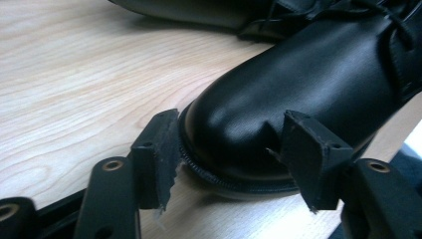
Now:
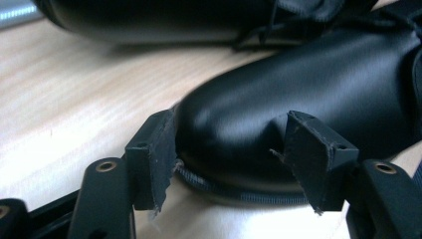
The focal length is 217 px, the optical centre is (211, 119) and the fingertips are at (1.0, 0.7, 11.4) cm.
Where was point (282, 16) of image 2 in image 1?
[279, 12]
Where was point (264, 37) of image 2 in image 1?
[262, 29]
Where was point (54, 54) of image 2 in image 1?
[86, 15]
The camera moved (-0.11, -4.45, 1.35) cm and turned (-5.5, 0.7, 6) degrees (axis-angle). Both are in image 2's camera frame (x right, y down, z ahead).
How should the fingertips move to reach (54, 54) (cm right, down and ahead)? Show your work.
In image 1: (86, 15)
Lens distortion: small
Corrected for the turn = (86, 15) rotated by (5.5, -0.7, -6) degrees = (64, 2)
Shift in y = 2 - 54 = -52 px
Pixels from centre = 2 - 119 = -117 px
Depth = (focal length * move down - pixels from centre * move ahead) / shift = (217 * (-4.45) - (-117) * 1.35) / (-52) = (-965.65 - (-157.95)) / (-52) = -807.7 / (-52) = 15.5 cm
Right of the camera ≈ -11.4 cm
Down from the camera ≈ -4.7 cm
From the fingertips = (right, down, depth) - fingertips = (-11.4, -4.7, 15.5) - (1.0, 0.7, 11.4) = (-12.4, -5.4, 4.1) cm
If I closed now, would that point be between the fingertips? no
